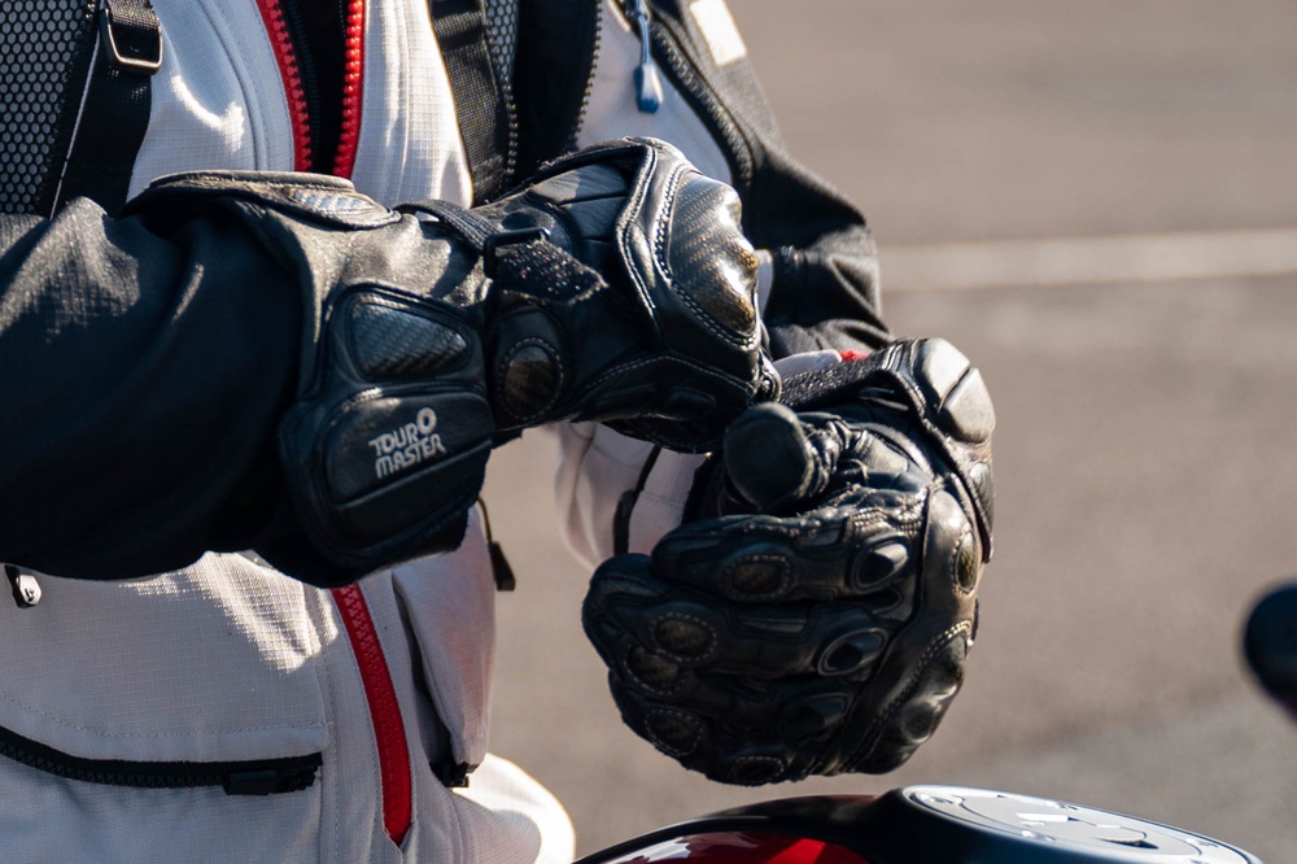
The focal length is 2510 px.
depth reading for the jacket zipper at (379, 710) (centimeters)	125
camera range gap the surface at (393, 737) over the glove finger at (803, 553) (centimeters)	18
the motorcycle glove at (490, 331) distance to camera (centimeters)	107
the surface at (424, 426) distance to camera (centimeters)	104
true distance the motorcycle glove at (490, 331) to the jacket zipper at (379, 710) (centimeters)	26
